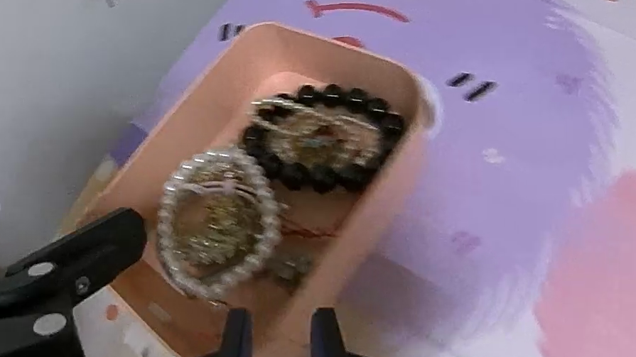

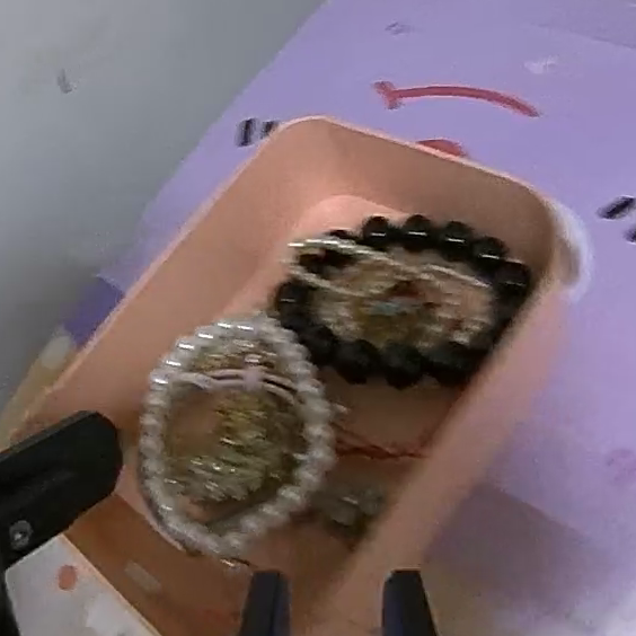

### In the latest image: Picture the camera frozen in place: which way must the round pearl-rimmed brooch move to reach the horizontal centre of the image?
right

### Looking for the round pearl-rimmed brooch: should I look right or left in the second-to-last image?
left

